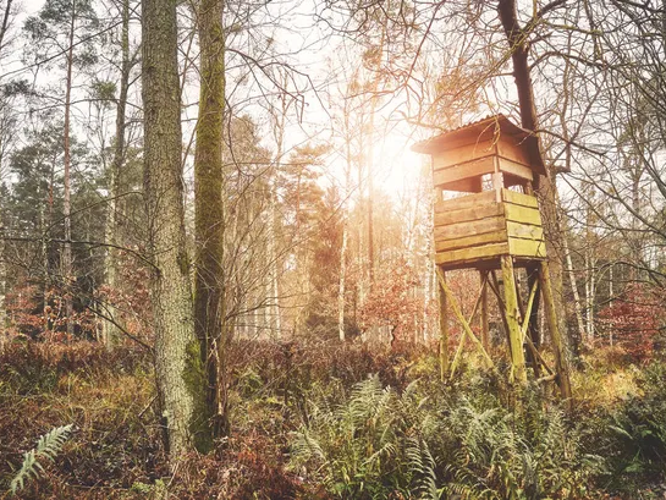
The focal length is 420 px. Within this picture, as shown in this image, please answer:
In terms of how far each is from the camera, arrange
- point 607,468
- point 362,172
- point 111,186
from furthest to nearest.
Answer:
1. point 362,172
2. point 111,186
3. point 607,468

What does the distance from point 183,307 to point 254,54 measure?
3032mm

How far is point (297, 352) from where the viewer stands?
9192 millimetres

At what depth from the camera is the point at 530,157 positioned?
7.01 meters

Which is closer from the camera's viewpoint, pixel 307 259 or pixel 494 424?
pixel 494 424

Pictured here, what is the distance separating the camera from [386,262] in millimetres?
14923

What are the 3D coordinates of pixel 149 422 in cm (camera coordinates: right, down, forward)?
(-227, 213, 518)

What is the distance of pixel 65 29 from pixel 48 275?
14.7 metres

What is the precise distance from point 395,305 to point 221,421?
903cm

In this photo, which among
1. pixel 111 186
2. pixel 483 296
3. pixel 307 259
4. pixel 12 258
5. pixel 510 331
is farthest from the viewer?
pixel 307 259

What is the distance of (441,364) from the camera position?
271 inches

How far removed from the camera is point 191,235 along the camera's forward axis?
183 inches

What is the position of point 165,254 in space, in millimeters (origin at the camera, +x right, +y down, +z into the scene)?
(-1579, 46, 3946)

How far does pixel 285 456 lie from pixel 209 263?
2.26 meters

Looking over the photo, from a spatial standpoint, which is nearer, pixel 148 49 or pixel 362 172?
pixel 148 49

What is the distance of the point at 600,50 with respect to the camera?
10.5ft

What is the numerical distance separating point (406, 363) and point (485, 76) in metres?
7.45

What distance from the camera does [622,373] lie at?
9.76 meters

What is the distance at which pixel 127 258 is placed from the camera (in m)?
9.03

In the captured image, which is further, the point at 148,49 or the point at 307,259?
the point at 307,259

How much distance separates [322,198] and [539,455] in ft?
71.8

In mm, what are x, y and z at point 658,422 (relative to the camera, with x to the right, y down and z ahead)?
(3732, 1978, 4829)

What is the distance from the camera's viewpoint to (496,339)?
18641 mm
